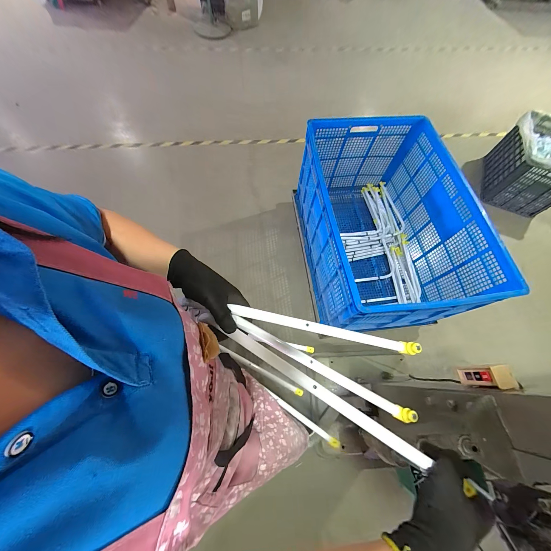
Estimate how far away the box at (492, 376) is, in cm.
54.4
